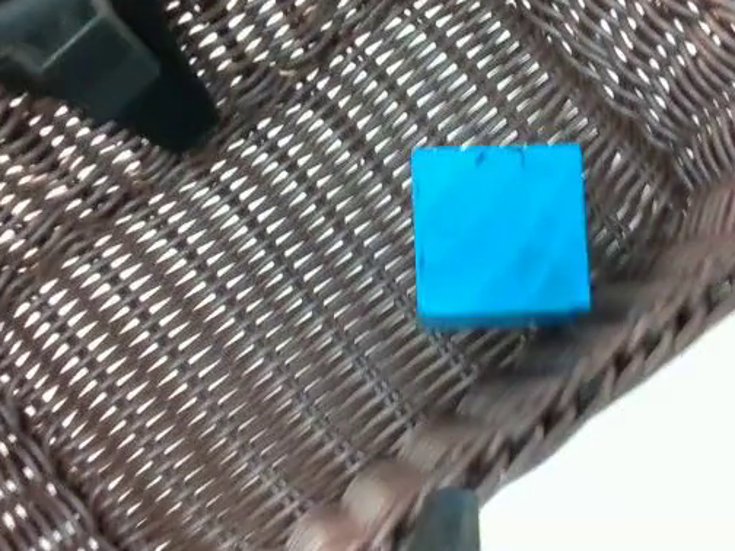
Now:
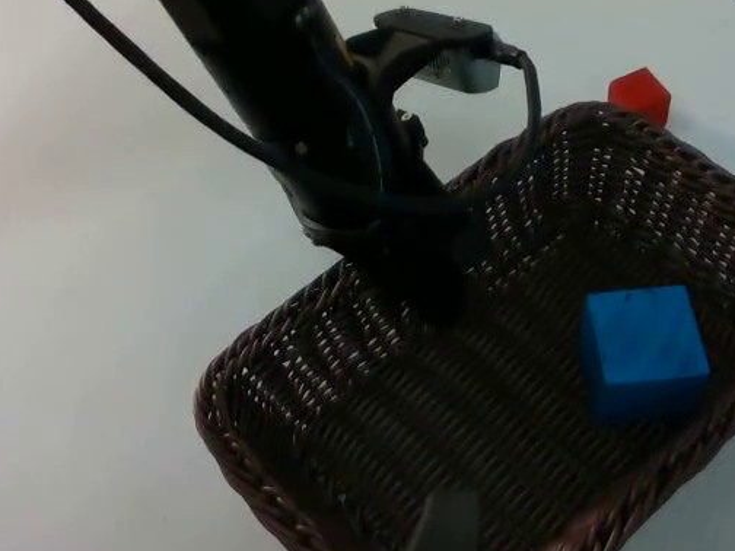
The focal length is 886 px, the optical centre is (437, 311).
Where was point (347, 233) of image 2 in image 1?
moved
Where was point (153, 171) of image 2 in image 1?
out of view
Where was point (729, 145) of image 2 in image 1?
out of view
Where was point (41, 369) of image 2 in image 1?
out of view
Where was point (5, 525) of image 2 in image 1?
out of view
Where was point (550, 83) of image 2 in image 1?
out of view
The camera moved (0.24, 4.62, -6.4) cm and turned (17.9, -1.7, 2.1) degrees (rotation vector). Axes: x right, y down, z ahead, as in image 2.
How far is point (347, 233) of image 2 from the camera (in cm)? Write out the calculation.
Same point in image 1: it moved, so can't triangulate
Depth ≈ 39.2 cm
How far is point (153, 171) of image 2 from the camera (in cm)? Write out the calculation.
Same point in image 1: out of view, so can't triangulate
Depth ≈ 58.5 cm
